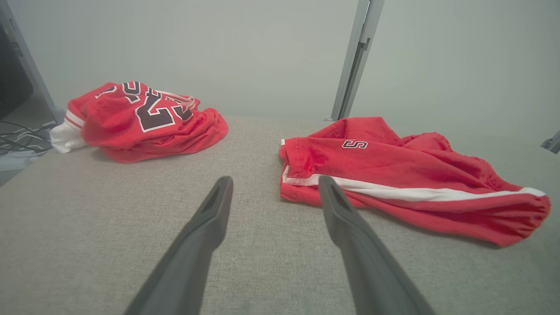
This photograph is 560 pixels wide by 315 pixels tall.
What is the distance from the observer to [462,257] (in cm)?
20.8

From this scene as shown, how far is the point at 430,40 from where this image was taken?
646 millimetres

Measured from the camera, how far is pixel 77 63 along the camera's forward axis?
24.27 inches

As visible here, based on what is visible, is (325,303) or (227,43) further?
(227,43)

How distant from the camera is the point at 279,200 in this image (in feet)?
0.818

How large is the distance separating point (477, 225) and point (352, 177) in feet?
0.471

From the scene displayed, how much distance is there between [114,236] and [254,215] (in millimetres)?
134

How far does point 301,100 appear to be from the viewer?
0.736m

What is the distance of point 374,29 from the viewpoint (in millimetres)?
627

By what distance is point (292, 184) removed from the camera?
249 mm

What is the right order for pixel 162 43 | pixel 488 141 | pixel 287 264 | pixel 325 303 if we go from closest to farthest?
pixel 325 303, pixel 287 264, pixel 488 141, pixel 162 43

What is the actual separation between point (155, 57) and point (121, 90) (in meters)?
0.417

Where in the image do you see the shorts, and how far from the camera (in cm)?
(393, 170), 23.9 cm

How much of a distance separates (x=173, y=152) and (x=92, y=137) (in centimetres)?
9.8

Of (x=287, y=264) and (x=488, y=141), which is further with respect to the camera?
(x=488, y=141)

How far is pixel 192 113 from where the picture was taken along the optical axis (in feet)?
1.104

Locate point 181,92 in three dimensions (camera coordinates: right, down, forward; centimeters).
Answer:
(-30.7, -18.5, 69.1)

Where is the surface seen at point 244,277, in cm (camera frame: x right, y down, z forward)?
(-2.8, 10.7, 18.1)
